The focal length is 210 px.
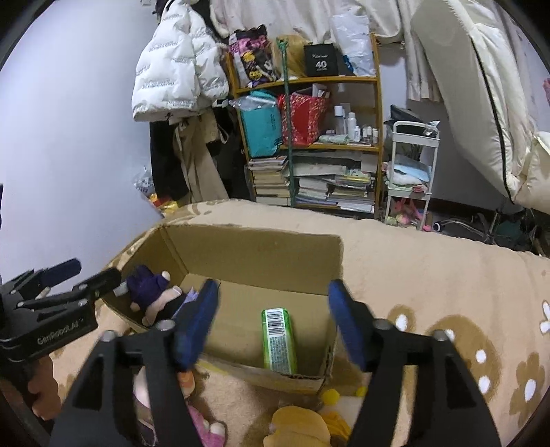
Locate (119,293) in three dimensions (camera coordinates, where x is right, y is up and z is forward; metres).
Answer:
(-0.185, -0.078, 0.196)

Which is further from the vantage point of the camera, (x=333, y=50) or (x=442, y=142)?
(x=442, y=142)

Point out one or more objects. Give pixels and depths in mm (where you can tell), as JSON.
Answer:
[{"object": "yellow plush", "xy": [299, 426]}, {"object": "open cardboard box", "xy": [254, 251], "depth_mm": 257}, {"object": "green tissue pack", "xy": [278, 339], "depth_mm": 183}, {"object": "pink plush", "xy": [203, 423]}]

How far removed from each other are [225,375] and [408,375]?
21.6 centimetres

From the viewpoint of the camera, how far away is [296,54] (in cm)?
72.3

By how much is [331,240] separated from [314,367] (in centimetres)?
14.7

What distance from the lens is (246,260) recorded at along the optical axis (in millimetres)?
273

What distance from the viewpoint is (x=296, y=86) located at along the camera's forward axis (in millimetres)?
818

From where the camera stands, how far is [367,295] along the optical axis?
27.1cm

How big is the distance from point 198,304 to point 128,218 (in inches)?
50.86

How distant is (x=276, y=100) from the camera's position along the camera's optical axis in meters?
0.858

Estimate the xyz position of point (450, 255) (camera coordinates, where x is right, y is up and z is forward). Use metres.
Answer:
(0.327, -0.051, 0.290)

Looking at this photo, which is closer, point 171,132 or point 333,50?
point 333,50

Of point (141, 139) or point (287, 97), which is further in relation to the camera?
point (141, 139)

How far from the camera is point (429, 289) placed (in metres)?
0.249

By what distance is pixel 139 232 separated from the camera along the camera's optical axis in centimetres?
115.0

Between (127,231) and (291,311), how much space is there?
1.224 m

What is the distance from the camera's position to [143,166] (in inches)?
42.26
